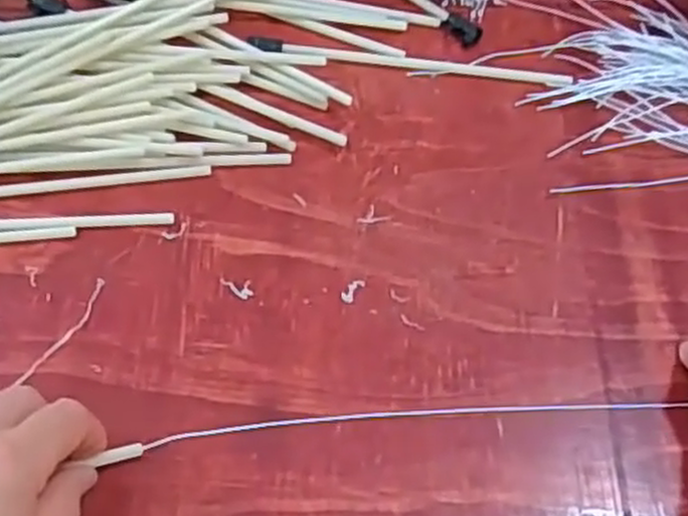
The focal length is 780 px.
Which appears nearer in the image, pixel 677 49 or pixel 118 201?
pixel 118 201

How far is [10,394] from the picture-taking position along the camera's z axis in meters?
0.319

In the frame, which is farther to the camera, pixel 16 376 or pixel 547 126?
pixel 547 126

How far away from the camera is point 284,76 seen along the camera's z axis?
0.466 meters

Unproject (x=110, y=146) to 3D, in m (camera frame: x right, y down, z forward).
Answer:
(-0.135, -0.064, 0.439)

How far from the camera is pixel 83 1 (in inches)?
19.48

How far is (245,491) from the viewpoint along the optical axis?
354 mm

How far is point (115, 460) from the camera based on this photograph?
349 mm

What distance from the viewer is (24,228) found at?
0.418 m

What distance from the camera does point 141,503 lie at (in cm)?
34.8

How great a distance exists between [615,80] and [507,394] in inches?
8.33

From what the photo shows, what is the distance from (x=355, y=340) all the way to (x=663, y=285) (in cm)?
16.6

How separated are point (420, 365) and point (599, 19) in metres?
0.259

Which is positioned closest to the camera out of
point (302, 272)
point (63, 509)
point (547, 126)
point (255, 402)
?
point (63, 509)

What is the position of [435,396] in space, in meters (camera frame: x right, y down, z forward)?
(0.044, 0.067, 0.381)

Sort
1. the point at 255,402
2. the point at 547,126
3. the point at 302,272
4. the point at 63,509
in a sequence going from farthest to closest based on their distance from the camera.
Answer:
the point at 547,126, the point at 302,272, the point at 255,402, the point at 63,509

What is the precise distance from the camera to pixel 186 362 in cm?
38.5

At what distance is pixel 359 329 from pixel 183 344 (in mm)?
90

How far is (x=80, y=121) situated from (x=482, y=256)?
9.42 inches

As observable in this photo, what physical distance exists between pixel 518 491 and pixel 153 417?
0.568 ft

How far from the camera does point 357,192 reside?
439 millimetres

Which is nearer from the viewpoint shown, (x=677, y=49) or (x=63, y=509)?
(x=63, y=509)

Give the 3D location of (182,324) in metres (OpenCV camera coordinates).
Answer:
(-0.083, 0.034, 0.395)
